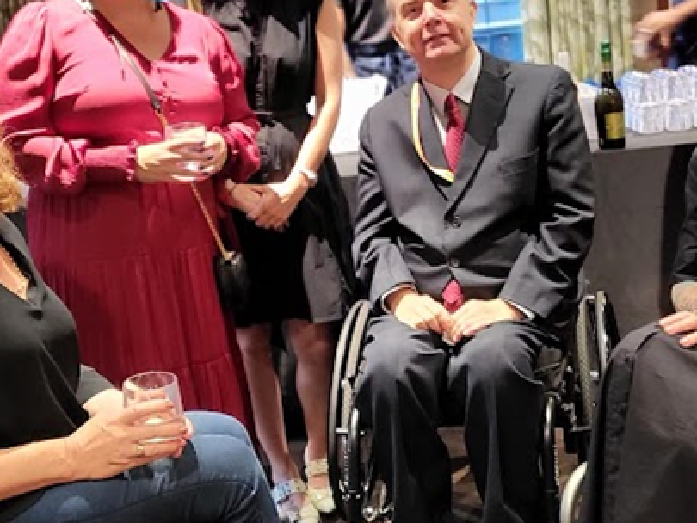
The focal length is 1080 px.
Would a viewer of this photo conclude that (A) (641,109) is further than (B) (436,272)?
Yes

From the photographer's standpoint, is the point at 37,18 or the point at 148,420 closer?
the point at 148,420

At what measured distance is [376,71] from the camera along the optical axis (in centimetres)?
422

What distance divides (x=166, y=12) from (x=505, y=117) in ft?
2.39

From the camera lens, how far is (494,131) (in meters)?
2.14

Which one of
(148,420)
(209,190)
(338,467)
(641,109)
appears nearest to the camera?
(148,420)

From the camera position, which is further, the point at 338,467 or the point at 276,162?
the point at 276,162

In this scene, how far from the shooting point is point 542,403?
6.34 ft

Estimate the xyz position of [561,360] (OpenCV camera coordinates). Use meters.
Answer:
(0.40, 0.18, 2.01)

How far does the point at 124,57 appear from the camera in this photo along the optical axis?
6.82 feet

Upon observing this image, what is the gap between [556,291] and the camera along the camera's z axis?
6.75 ft

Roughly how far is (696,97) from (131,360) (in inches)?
68.8

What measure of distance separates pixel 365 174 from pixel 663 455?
3.02 feet

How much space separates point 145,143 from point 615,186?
4.77 ft

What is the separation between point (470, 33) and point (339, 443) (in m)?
0.85

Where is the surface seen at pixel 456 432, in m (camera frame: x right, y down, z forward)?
(0.32, 0.50, 3.19)

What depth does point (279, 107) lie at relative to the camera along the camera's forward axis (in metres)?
2.52

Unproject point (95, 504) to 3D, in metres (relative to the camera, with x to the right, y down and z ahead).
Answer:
(-0.34, 0.33, 1.49)

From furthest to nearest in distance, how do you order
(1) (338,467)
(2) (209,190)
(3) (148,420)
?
(2) (209,190) → (1) (338,467) → (3) (148,420)

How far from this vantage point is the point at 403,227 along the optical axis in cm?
222

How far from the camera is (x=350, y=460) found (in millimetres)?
1899

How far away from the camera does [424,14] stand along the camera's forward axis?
6.89ft

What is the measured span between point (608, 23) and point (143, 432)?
4999mm
